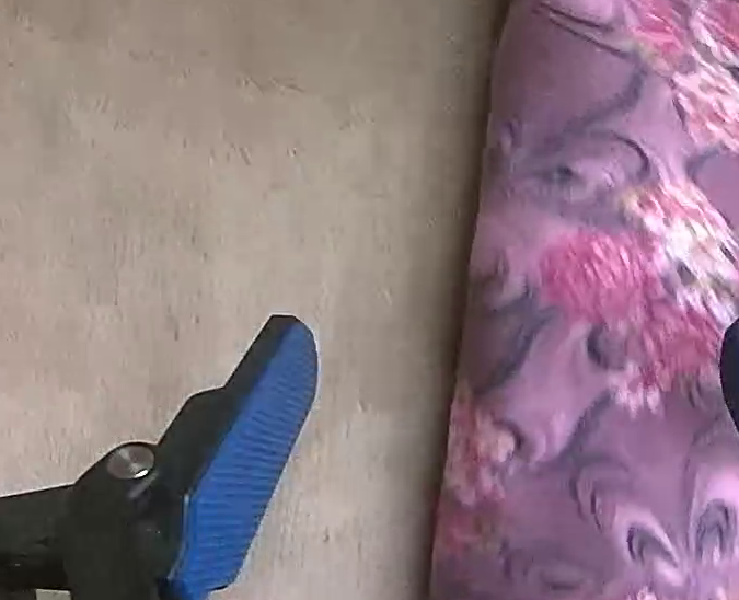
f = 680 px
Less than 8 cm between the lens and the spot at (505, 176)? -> no
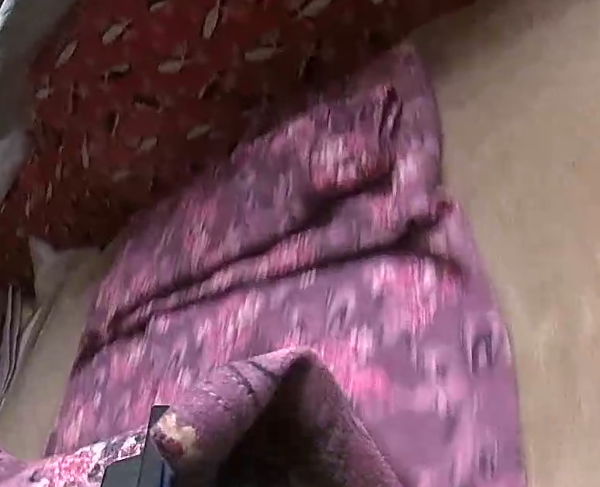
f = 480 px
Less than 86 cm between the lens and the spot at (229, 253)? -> yes
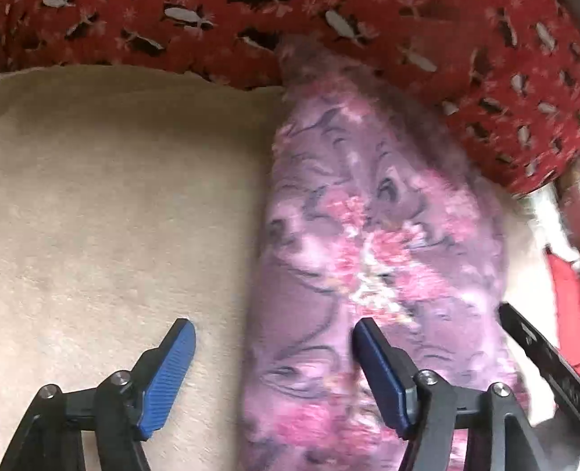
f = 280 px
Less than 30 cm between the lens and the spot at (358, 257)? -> yes
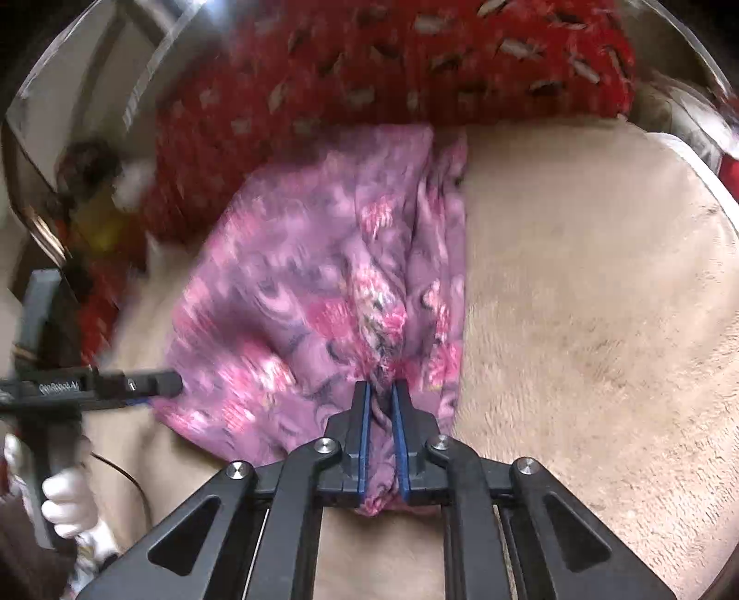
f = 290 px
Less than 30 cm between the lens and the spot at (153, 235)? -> no
